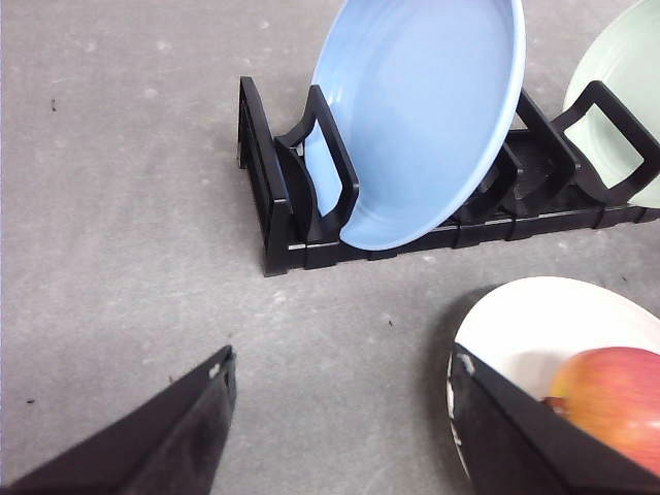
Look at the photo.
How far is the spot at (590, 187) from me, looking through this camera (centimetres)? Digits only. 42.2
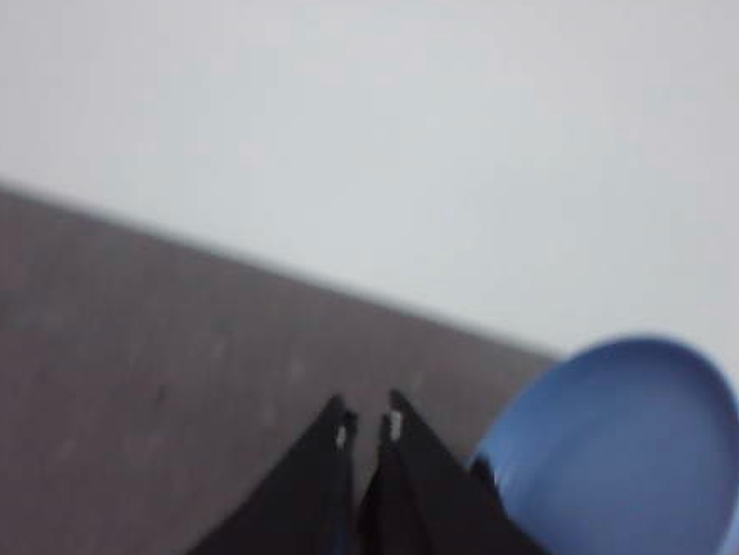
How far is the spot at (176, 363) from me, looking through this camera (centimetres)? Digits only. 58.8
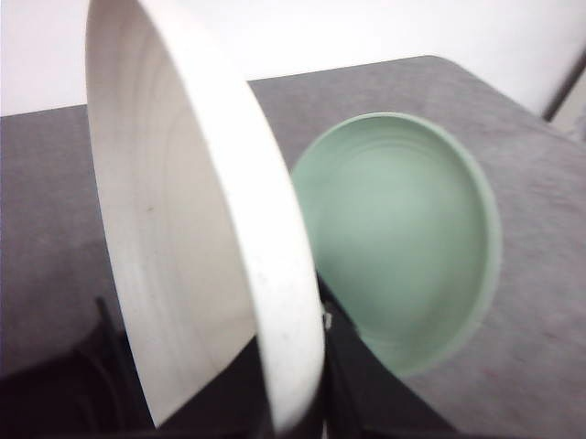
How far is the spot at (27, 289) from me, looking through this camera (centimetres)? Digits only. 35.9
